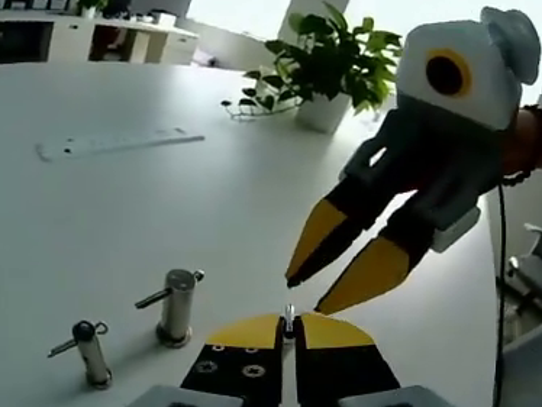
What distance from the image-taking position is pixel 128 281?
0.773 ft

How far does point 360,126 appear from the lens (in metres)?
1.124

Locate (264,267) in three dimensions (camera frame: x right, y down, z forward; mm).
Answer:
(-7, 66, 312)

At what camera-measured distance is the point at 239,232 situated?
0.348 m

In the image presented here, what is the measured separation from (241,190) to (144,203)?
14.3 centimetres

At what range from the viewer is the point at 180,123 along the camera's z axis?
1.858 ft

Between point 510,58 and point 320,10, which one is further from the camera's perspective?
point 320,10

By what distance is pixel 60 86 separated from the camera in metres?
0.538

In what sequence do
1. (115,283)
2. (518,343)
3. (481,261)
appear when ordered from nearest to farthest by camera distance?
(115,283)
(518,343)
(481,261)

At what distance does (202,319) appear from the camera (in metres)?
0.232

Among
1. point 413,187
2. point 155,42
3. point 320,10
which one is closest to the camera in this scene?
point 413,187

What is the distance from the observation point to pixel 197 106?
0.687m

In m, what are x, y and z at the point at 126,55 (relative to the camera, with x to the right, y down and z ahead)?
(-1.656, -1.635, 2.907)

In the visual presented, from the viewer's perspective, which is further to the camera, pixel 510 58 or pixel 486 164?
pixel 486 164

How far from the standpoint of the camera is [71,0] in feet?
10.057

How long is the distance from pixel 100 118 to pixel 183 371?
1.521 feet

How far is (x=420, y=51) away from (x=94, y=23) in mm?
2846

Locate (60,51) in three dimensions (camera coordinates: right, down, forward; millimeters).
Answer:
(-1802, -1231, 1897)

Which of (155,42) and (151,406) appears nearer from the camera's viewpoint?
(151,406)

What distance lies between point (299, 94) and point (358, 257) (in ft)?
2.187

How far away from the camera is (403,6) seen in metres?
2.024

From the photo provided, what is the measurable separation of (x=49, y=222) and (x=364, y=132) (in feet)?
3.347

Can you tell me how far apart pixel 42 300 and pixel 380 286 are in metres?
0.237
